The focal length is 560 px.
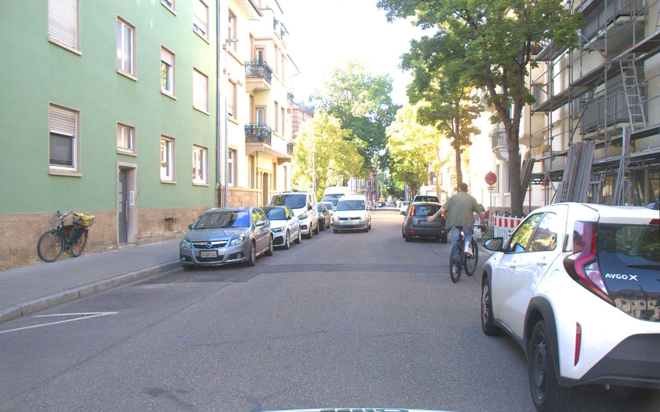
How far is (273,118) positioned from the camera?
32.8 meters

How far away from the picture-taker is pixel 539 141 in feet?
85.3

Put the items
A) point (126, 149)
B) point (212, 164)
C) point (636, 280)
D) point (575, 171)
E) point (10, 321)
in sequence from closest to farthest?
point (636, 280) → point (10, 321) → point (575, 171) → point (126, 149) → point (212, 164)

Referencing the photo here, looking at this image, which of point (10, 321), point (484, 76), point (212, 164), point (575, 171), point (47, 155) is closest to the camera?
point (10, 321)

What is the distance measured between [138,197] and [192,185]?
15.9 ft

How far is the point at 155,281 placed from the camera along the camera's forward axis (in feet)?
37.5

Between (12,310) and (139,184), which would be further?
(139,184)

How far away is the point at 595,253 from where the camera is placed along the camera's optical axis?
150 inches

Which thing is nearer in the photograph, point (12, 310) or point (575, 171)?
point (12, 310)

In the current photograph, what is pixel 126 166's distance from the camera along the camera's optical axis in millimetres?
16748

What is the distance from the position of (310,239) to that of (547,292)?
18577mm

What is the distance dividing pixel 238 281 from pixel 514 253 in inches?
258

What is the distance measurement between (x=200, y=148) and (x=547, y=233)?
20.5 metres

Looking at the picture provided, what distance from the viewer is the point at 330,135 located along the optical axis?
61564mm

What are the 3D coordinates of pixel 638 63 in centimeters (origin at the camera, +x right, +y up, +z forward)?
(837, 366, 1532)

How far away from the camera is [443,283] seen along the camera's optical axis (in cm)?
1043

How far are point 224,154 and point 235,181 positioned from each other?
2551 mm

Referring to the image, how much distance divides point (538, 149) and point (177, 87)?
55.1 feet

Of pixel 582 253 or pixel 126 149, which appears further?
pixel 126 149

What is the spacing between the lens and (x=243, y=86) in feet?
97.7

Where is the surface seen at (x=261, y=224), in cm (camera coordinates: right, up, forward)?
(-191, -54, 1440)

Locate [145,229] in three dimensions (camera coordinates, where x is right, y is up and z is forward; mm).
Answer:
(-6139, -822, 17986)

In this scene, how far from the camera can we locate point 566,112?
22.3 metres
